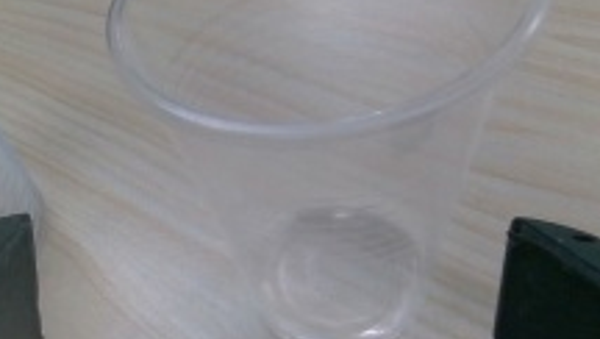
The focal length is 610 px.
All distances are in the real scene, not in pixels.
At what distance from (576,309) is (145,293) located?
0.12 metres

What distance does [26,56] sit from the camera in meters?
0.26

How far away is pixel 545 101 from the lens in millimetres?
211

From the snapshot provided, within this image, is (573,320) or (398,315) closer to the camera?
(573,320)

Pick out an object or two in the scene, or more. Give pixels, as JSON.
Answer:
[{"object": "cup", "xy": [334, 115]}]

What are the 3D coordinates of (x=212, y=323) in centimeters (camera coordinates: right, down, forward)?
(-2.5, 4.3, 16.6)

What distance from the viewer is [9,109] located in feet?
0.77

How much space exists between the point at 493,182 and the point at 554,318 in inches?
4.10

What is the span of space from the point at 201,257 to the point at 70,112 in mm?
93

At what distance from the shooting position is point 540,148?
198mm

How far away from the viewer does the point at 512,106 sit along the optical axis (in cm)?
21.1

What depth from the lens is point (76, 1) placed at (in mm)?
284

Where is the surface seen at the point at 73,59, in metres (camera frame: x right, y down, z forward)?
(-0.098, -0.048, 0.253)

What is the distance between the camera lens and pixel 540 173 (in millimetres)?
192

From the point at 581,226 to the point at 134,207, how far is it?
0.438 feet

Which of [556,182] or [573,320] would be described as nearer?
[573,320]

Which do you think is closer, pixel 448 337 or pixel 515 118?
pixel 448 337

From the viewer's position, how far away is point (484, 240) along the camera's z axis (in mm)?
178
